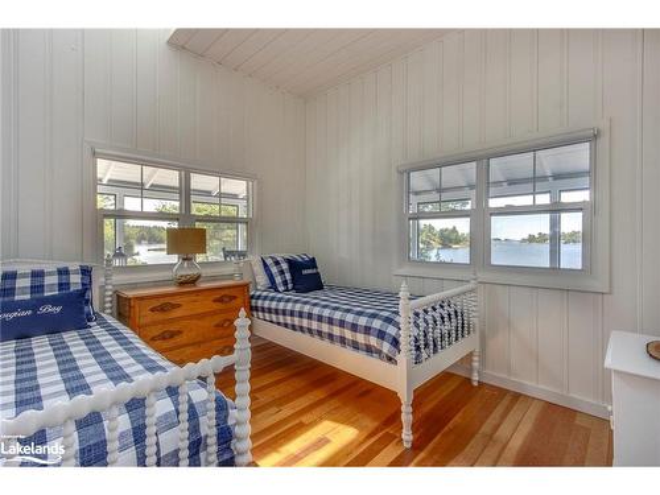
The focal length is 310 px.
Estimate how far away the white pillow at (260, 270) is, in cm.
320.7
